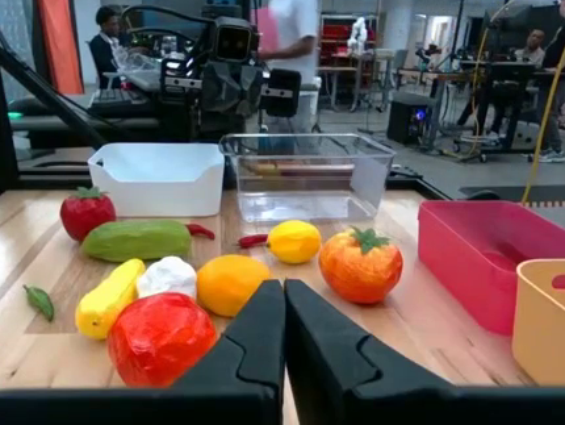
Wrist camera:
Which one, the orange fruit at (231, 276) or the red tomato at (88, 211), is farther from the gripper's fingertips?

The red tomato.

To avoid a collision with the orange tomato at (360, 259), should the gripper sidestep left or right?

Left.

